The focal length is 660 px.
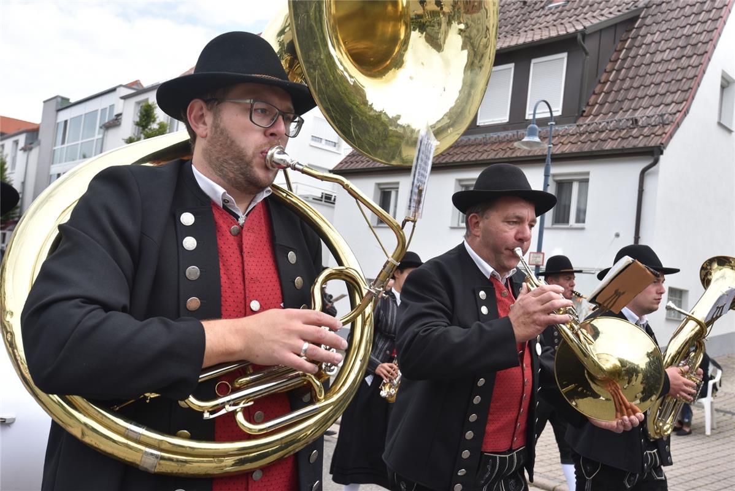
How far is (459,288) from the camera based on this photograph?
3.07 m

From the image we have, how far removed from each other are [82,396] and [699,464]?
8.13 m

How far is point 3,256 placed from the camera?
1895 millimetres

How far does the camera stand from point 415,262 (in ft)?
22.4

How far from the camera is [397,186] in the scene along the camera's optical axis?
19.6m

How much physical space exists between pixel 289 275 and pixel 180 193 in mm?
410

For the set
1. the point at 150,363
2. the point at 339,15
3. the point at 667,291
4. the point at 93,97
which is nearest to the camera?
the point at 150,363

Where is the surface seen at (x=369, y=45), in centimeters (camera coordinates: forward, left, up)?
(244, -1, 74)

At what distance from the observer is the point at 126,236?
5.61 feet

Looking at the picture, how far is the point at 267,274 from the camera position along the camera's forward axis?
79.0 inches

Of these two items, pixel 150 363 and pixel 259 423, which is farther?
pixel 259 423

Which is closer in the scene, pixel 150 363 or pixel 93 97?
pixel 150 363

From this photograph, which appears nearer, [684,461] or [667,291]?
[684,461]

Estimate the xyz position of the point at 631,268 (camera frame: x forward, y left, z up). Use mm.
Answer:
(2896, -1158, -101)

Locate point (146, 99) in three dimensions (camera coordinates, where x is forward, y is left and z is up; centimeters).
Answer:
(3152, 1052, 698)

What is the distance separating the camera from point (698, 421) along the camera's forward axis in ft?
34.6

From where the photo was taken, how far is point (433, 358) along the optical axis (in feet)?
8.91

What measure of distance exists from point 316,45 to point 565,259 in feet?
18.3

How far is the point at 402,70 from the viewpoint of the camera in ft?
8.30

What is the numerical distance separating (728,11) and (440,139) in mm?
16062

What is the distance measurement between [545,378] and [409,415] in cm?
74

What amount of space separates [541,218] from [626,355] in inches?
473

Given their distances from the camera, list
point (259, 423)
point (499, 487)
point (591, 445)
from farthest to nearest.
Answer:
point (591, 445) → point (499, 487) → point (259, 423)
